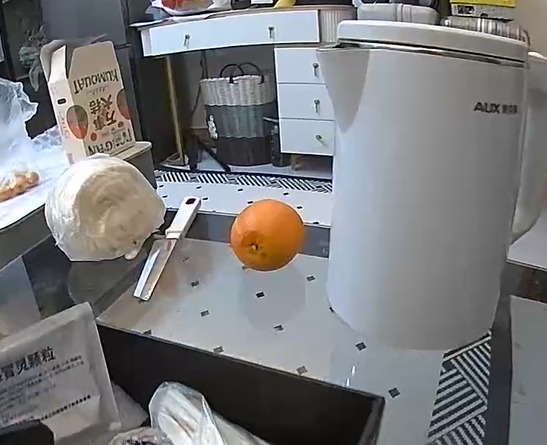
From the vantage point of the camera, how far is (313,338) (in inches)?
13.30

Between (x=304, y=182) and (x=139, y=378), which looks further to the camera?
(x=304, y=182)

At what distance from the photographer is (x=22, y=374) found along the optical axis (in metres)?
0.19

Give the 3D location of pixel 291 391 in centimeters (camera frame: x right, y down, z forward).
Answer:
(0.8, 7.3, 19.3)

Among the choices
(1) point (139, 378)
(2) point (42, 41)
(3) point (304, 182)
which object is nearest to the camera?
(1) point (139, 378)

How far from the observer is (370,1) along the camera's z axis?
5.449 ft

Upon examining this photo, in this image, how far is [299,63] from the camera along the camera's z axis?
1.85 meters

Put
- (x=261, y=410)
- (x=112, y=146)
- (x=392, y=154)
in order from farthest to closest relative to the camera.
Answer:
(x=112, y=146) > (x=392, y=154) > (x=261, y=410)

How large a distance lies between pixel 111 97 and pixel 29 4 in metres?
1.73

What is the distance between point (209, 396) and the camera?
21.6 cm

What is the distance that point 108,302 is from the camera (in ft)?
1.29

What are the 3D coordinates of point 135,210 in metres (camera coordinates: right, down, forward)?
(-0.145, -0.018, 0.483)

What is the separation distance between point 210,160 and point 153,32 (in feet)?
2.34

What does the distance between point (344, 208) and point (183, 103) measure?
2.24 m

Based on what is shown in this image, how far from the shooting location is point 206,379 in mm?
212

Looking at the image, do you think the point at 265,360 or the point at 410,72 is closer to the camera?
the point at 410,72

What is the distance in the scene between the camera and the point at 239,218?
0.41m

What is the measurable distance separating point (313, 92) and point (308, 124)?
0.472 feet

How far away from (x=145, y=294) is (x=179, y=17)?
1.86m

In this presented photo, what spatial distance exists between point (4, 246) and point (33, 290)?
551mm

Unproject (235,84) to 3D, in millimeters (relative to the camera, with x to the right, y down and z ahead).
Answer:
(-162, -627, 2019)

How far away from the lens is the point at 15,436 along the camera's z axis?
0.14 m
